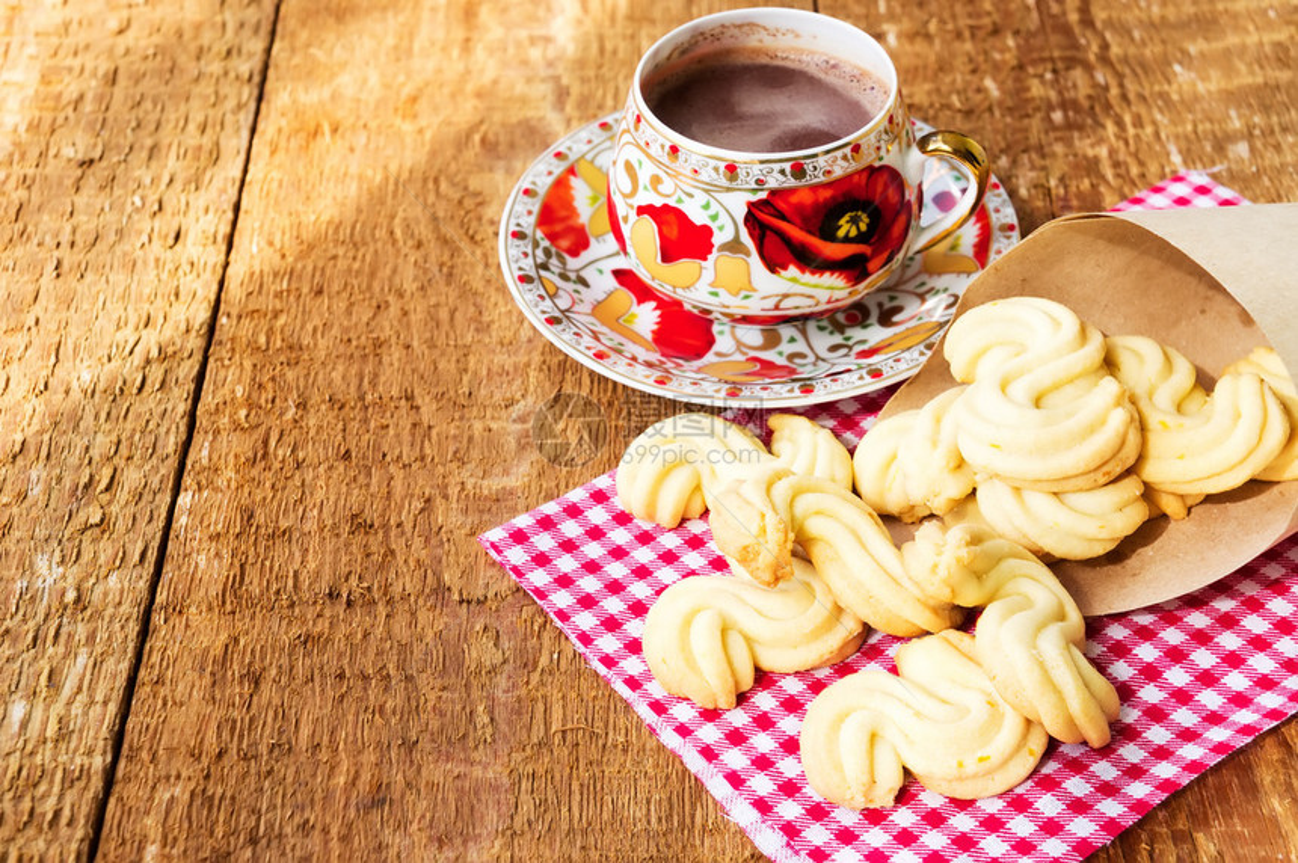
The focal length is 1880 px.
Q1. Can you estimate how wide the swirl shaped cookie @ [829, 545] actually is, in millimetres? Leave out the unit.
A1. 29

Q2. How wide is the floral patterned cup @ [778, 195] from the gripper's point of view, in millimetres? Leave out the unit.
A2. 86

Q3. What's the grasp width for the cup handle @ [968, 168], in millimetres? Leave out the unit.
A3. 20

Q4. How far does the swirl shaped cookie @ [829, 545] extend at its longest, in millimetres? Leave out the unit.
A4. 66

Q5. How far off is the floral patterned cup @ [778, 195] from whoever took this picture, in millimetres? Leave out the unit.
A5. 505

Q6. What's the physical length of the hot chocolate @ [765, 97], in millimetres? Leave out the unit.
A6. 70

